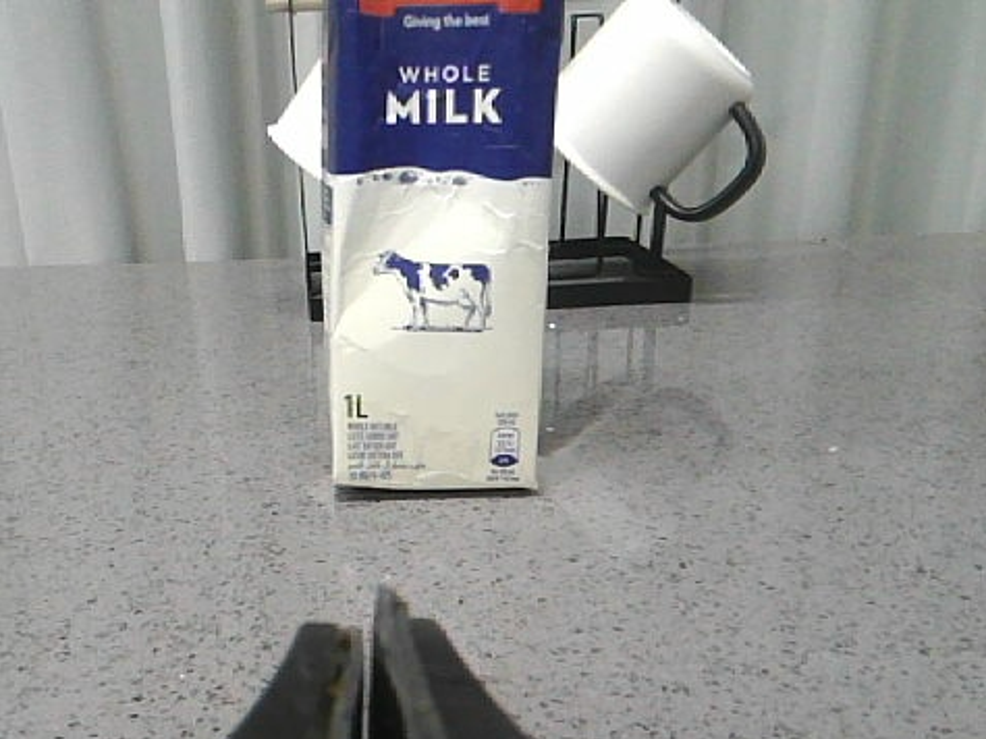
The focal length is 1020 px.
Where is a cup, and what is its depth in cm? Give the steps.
Position in the image: (650, 88)
Edge pixels: (582, 47), (747, 190)
Span in pixels = sqrt((747 - 582)^2 + (190 - 47)^2) = 218 px
Actual span ≈ 11.6 cm
Depth = focal length * actual span / span in pixels = 1020 * 11.6 / 218 = 54.3 cm
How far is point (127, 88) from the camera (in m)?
0.73
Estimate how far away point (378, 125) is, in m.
0.32
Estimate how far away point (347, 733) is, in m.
0.09
